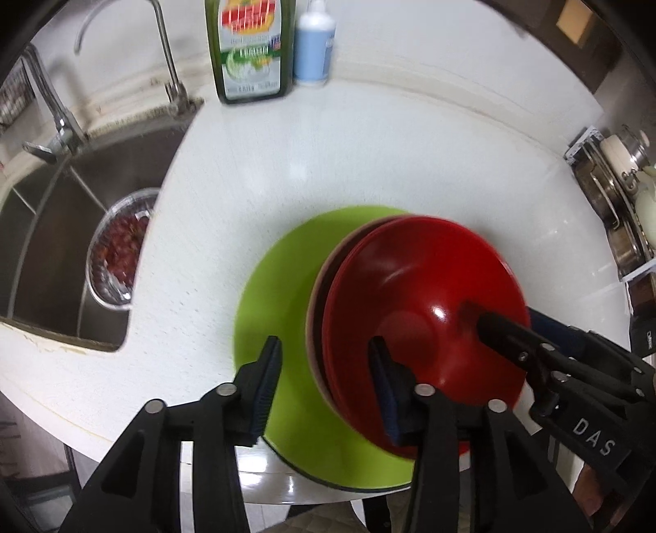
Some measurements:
Question: Is the camera closer to the spot at pixel [473, 283] than to the lime green plate seen at [283, 279]?
1. Yes
2. No
Answer: 1

Question: If you measured straight from the lime green plate seen at [283, 279] to the spot at pixel [365, 251] with a ruler, what would you get?
1. 12.0 cm
2. 7.6 cm
Answer: 2

Question: Pick the nearer of the spot at pixel [453, 276] and the spot at pixel [521, 228].
1. the spot at pixel [453, 276]
2. the spot at pixel [521, 228]
Answer: 1

Question: Work out which of the spot at pixel [291, 413] and the spot at pixel [271, 133] is closer to the camera.
1. the spot at pixel [291, 413]
2. the spot at pixel [271, 133]
Answer: 1

Question: Can you tell if the spot at pixel [365, 251] is closer to the camera than the spot at pixel [293, 317]?
1. No
2. Yes
Answer: 2

